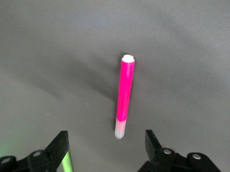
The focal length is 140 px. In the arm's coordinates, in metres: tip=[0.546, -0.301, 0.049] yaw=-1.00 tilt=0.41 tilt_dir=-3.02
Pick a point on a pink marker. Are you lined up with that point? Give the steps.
Pink marker: at (124, 95)
Going straight down, the gripper lands at: (115, 113)
Gap right in the image ≈ 0.015 m
Gap up in the image ≈ 0.036 m
Image right, in the arm's axes = (cos(yaw), sin(yaw)) = (cos(-1.00), sin(-1.00)) = (0.540, -0.841)
Image up, in the arm's axes = (-sin(yaw), cos(yaw)) = (0.841, 0.540)
Move = gap right × image right + gap up × image up = 0.015 × (0.540, -0.841) + 0.036 × (0.841, 0.540) = (0.038, 0.007) m
New position = tip + move = (0.546, -0.301) + (0.038, 0.007) = (0.584, -0.294) m
Distance to move = √(0.038² + 0.007²) = 0.039 m
Lined up (within 0.02 m)? 0.039 ≥ 0.02, so no
